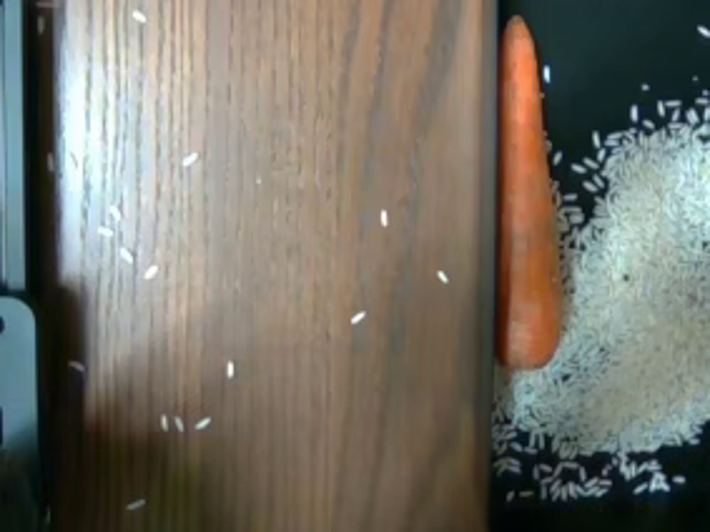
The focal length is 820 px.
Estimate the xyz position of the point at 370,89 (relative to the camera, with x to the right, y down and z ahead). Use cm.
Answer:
(0.6, -6.9, 31.5)

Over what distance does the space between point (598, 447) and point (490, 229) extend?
4.44 inches

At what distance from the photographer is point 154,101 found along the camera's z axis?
1.001 ft

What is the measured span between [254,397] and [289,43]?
13.8 cm

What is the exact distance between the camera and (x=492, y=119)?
0.999 ft

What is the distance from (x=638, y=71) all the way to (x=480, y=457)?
6.82 inches

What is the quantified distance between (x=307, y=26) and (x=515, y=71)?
0.267 feet

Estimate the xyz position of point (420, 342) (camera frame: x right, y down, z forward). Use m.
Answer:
(0.027, 0.031, 0.334)

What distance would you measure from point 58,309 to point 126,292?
0.082 feet

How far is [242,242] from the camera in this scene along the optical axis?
0.32 metres

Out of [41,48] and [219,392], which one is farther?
[219,392]

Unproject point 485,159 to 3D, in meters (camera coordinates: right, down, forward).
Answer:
(0.053, -0.043, 0.325)

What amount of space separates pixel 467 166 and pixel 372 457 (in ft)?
0.41

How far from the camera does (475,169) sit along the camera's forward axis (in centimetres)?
32.5

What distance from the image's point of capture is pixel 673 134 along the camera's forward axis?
0.33 m

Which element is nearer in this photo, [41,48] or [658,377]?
[41,48]

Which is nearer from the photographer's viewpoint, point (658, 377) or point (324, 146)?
point (324, 146)

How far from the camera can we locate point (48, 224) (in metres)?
0.31

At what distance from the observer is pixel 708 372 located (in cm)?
34.9

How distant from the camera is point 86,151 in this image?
30.5cm

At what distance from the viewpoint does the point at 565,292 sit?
0.33m
